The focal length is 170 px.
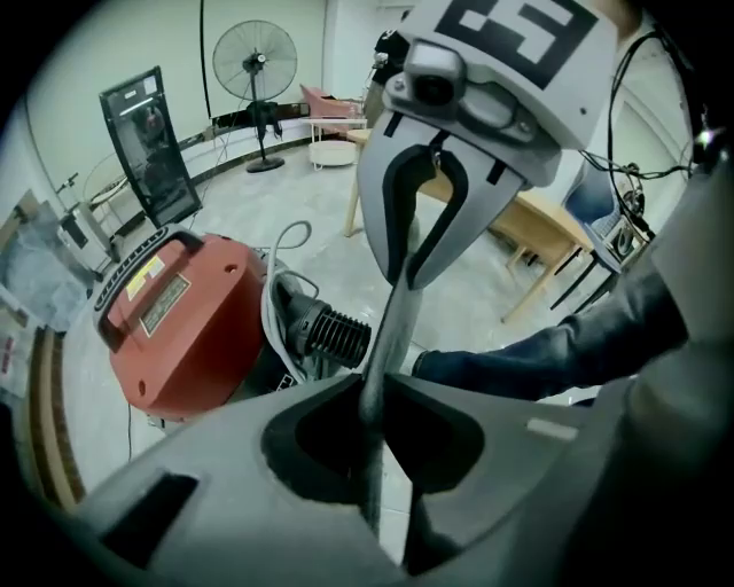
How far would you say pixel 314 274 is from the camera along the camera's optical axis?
2.336 feet

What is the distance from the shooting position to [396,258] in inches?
4.71

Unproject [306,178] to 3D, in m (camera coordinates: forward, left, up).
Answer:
(1.303, 0.522, 0.952)

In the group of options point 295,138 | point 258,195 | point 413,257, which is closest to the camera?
point 413,257

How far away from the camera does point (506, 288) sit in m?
0.790

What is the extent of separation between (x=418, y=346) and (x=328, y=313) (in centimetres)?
50.0

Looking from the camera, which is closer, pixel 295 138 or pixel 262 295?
pixel 262 295

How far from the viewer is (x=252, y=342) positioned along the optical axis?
13.3 centimetres

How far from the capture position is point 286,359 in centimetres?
14.5

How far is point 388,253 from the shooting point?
118 mm

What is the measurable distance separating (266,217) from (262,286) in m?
1.025

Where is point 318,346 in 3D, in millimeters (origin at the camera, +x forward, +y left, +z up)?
(151, 45, -54)

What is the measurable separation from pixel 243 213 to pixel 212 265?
1.143 m

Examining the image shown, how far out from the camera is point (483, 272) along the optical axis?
2.739ft

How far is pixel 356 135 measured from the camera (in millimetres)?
484

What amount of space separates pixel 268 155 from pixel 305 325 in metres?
2.726

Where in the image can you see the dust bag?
[389, 326]

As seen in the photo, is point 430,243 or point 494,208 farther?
point 430,243
